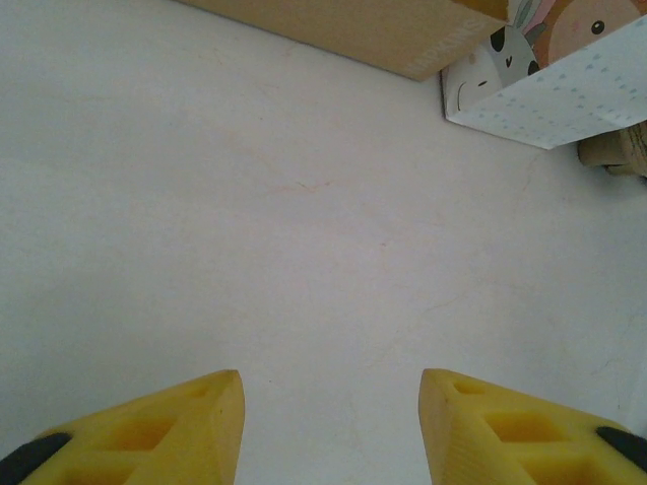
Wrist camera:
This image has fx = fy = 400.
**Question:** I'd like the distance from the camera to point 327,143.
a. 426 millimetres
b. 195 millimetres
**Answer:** b

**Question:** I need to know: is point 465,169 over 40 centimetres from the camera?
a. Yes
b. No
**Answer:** b

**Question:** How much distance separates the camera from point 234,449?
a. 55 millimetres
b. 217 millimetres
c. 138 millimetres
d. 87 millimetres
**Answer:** d

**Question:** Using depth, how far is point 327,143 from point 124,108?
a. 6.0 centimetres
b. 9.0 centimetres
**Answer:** b

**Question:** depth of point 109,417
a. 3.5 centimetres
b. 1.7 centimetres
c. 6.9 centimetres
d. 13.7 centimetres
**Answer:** c

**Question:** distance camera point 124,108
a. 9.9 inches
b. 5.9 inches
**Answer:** b

